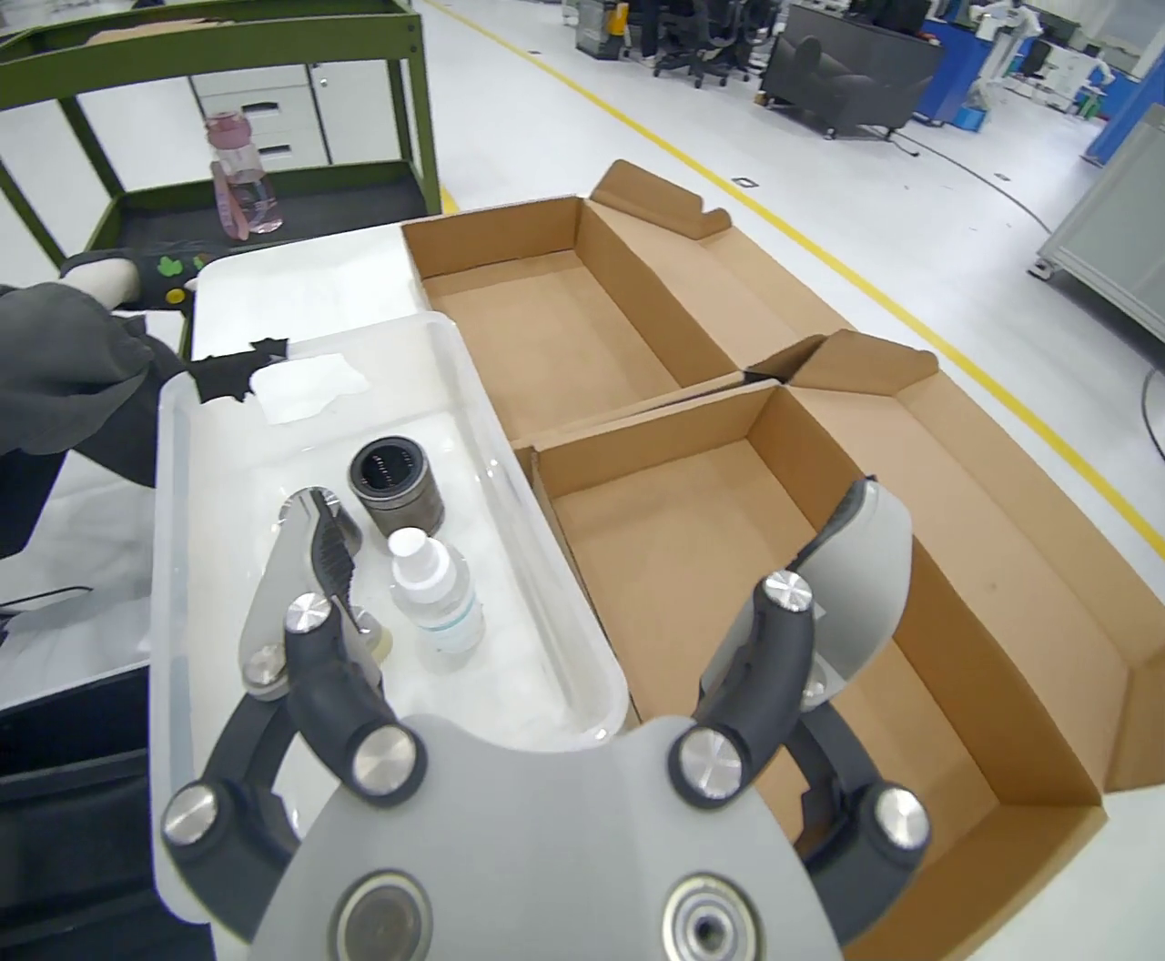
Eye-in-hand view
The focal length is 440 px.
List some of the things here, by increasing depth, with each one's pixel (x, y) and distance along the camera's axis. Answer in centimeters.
clear plastic bottle: [432, 585], 20.4 cm
open cardboard box: [1019, 683], 23.1 cm
white plastic bin: [544, 674], 28.7 cm
metal cylindrical bearing: [392, 478], 31.7 cm
open cardboard box: [630, 298], 47.2 cm
pink water bottle: [246, 200], 83.6 cm
green metal cart: [152, 207], 88.6 cm
black office chair: [693, 34], 326.4 cm

